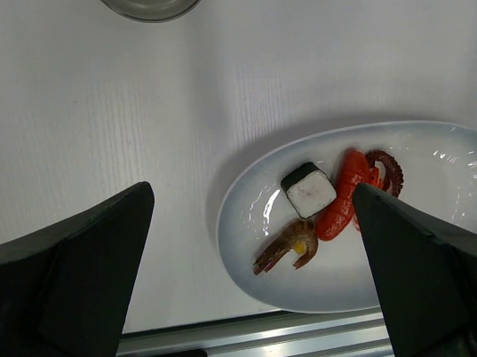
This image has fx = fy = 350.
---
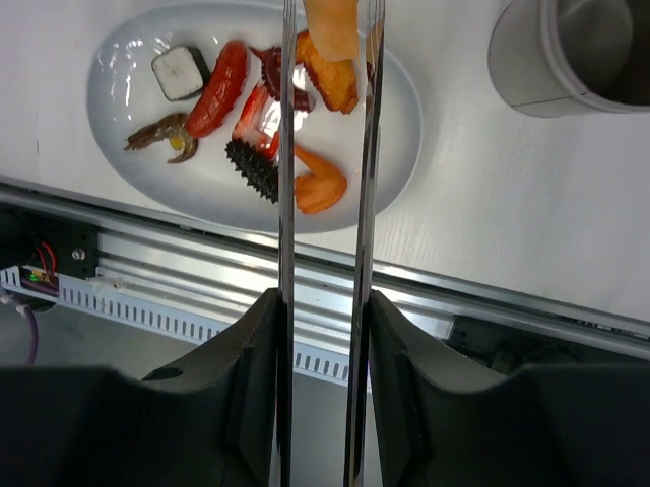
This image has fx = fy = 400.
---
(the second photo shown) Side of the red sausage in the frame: left.
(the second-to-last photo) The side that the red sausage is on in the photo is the right.
